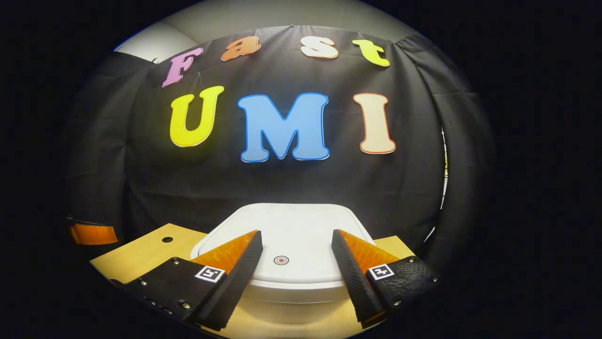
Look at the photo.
**Depth reading at pixel (244, 136)?**
Seen from the camera, pixel (244, 136) lies at a depth of 50.7 centimeters.

**What depth would a depth sensor at the camera report for pixel (172, 148)?**
The depth of pixel (172, 148) is 49.6 centimeters.

**What's the z-distance of pixel (394, 258) from the camera?**
Pixel (394, 258) sits 8.0 centimeters from the camera.

**Say the depth of pixel (214, 103).**
The estimated depth of pixel (214, 103) from the camera is 47.7 centimeters.

**how far away is pixel (222, 153) from the camera in this shot**
Pixel (222, 153) appears at a camera distance of 51.4 centimeters.

**What's the depth to pixel (221, 168)?**
The distance from the camera to pixel (221, 168) is 52.2 centimeters.

